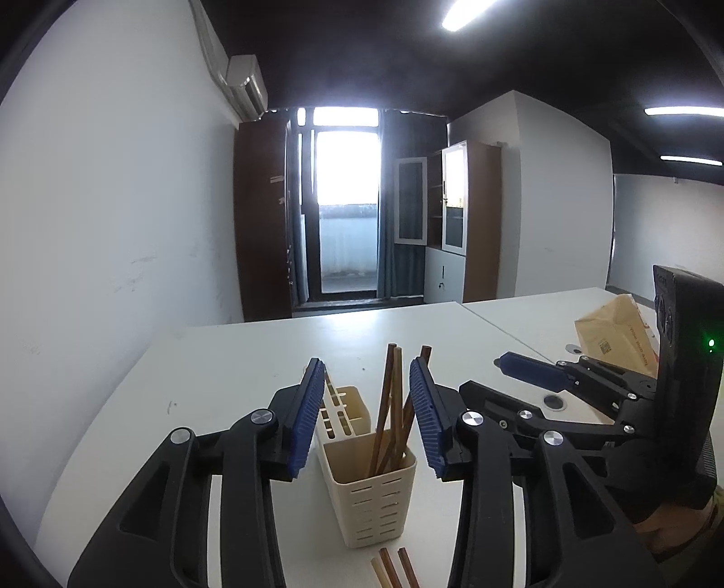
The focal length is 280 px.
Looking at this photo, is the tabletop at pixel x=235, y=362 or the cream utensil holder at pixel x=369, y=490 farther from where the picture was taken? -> tabletop
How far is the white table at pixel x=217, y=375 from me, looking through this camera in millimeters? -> 582
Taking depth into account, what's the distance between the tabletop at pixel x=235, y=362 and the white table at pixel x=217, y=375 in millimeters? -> 75
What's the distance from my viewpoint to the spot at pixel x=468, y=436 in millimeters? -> 75
